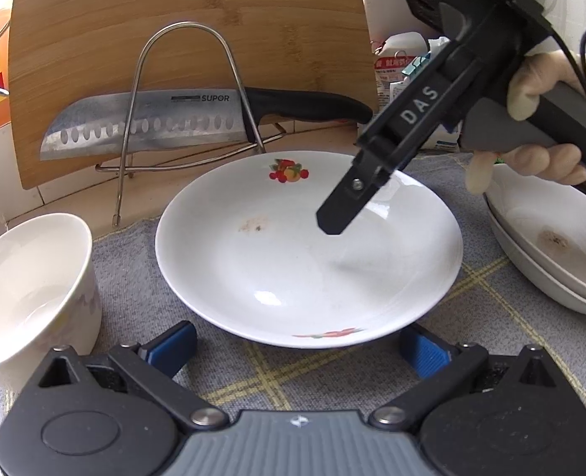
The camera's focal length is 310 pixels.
Query: From this vantage point, how far off is pixel (x=261, y=36) (inches)? Digits only.
Result: 9.2
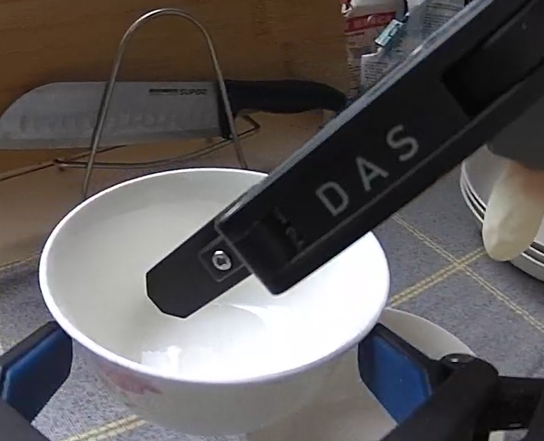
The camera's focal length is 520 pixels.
Query: From this vantage point, how far off is pixel (x=179, y=334) (inches)? Digits only.
Result: 7.1
